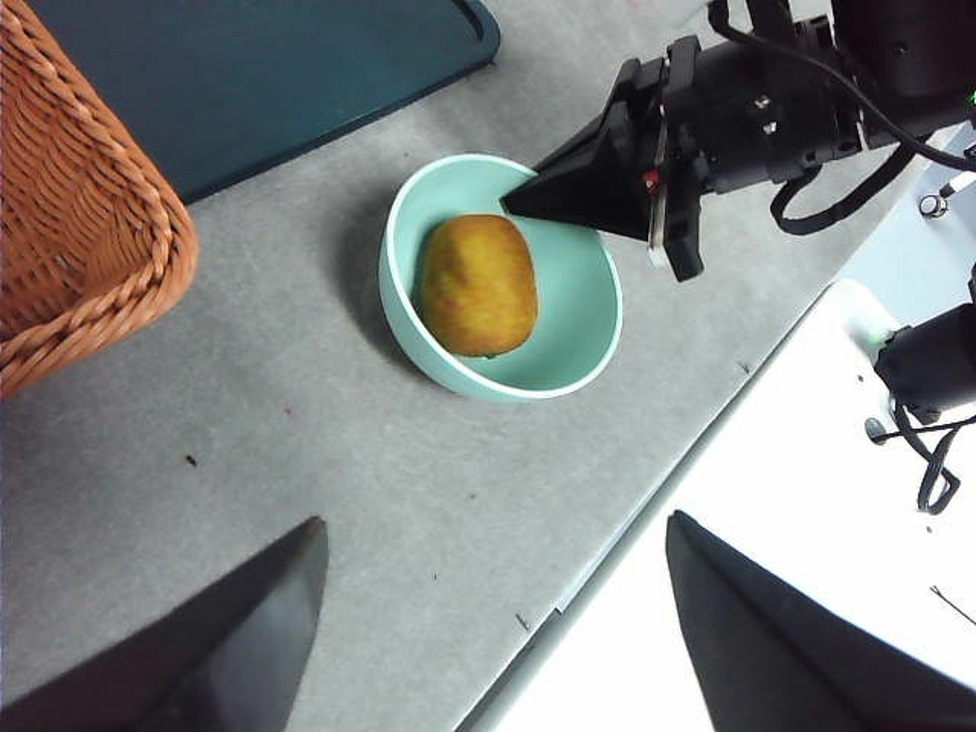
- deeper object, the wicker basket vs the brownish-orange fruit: The brownish-orange fruit
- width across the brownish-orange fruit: 2.2 inches
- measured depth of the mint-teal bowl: 13.2 inches
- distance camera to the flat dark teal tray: 13.8 inches
